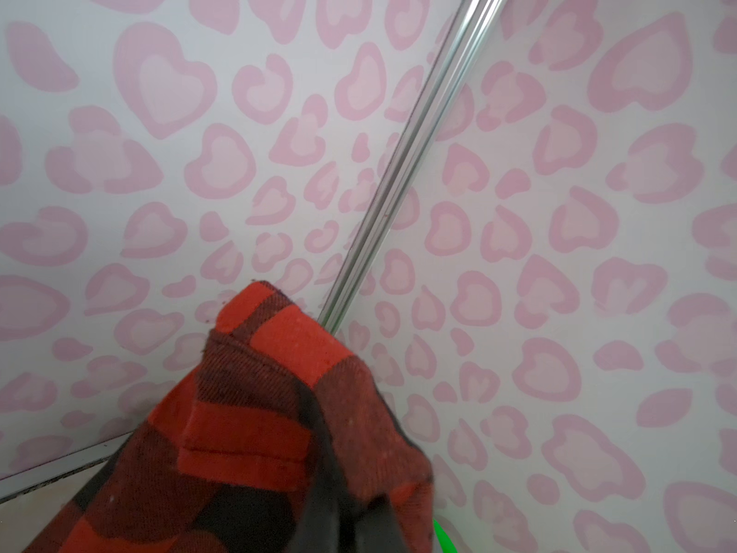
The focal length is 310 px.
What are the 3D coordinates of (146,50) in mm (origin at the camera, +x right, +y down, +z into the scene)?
(-167, -158, 219)

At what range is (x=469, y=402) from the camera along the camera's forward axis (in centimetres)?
44.7

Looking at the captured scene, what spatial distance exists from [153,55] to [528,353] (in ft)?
1.526

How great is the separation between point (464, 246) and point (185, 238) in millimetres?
346

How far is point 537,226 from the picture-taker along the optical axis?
37.4 cm

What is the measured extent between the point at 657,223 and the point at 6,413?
0.685 metres

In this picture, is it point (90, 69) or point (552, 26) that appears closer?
point (90, 69)

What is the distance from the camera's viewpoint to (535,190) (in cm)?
37.1

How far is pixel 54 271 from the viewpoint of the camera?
259 millimetres

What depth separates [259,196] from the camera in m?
0.353

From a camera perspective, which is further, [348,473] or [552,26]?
[552,26]

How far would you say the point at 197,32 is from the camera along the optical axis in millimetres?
233

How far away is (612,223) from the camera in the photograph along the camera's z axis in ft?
1.087

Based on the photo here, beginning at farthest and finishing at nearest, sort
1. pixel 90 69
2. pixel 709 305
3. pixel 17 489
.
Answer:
pixel 17 489
pixel 709 305
pixel 90 69

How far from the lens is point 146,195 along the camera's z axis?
0.275 m

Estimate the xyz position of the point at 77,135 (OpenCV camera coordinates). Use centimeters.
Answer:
(-22.3, -10.1, 22.0)

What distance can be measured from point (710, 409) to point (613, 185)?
0.680 feet
